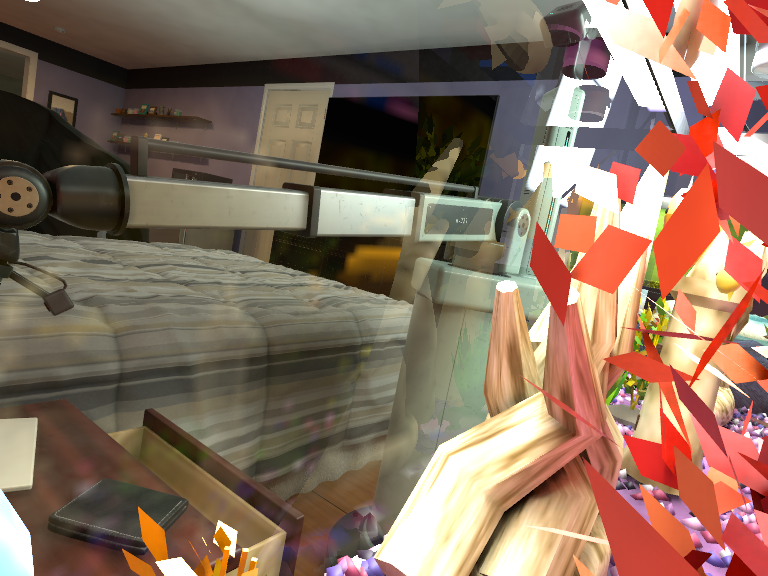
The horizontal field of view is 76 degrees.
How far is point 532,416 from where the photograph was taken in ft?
0.761

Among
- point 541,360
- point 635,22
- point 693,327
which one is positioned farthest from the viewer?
point 541,360

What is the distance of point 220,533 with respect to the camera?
167 millimetres

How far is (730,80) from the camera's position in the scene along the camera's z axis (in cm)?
16.4

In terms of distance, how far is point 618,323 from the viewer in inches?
10.46

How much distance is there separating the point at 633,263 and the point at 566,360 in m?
0.119

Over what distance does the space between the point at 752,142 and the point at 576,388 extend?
0.348 feet

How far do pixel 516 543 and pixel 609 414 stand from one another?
0.368 feet

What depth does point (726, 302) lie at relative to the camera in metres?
0.425

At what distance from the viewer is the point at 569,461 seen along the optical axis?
0.797 ft

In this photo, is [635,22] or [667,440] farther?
[667,440]

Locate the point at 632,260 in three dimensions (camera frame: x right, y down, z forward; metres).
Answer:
(0.042, -0.005, 0.083)

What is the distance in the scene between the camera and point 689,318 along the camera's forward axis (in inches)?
6.92

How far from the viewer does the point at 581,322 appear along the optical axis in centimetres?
18.2

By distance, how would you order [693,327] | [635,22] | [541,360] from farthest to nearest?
1. [541,360]
2. [693,327]
3. [635,22]

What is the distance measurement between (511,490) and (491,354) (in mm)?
65

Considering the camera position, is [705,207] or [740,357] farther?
[740,357]

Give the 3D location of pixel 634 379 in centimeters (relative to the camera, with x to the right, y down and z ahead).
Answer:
(31.9, 11.7, 62.7)

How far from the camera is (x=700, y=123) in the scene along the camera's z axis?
165 millimetres

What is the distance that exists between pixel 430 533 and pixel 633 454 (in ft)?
0.324

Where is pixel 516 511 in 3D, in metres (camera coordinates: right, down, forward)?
(0.065, 0.110, 0.242)

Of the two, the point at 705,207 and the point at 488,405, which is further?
the point at 488,405

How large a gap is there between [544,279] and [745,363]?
3.79 inches
